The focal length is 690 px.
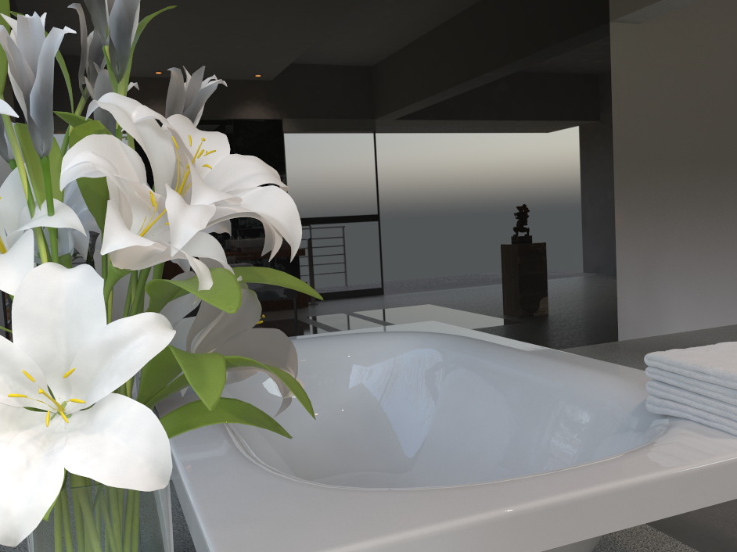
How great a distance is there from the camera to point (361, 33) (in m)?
4.27

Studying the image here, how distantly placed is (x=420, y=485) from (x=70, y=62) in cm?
284

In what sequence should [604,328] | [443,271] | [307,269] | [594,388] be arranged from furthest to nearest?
[604,328], [443,271], [307,269], [594,388]

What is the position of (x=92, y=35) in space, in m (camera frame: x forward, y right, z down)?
(0.79, -0.31, -0.27)

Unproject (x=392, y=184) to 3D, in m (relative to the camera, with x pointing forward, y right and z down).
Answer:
(4.39, 0.15, -0.58)

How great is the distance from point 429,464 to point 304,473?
468 mm

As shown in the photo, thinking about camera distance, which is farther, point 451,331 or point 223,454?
point 451,331

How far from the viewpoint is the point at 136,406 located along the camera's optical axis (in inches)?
21.7

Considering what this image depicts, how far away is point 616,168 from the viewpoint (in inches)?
198

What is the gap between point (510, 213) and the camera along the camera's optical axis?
4727mm

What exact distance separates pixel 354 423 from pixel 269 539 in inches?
68.8

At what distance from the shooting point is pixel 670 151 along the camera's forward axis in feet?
17.1

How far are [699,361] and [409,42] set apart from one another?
3363mm

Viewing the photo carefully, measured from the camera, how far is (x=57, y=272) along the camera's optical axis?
567 millimetres

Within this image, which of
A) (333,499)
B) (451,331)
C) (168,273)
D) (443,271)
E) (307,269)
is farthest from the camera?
(443,271)

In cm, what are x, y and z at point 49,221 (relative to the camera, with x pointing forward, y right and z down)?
(60, -28, -5)

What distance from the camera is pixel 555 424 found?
2.04 metres

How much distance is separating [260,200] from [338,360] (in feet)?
7.29

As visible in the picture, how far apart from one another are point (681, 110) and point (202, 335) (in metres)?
5.29

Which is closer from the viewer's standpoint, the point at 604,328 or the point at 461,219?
the point at 461,219

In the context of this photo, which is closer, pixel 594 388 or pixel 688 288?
pixel 594 388

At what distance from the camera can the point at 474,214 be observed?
4.62 m

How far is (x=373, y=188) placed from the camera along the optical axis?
14.3ft
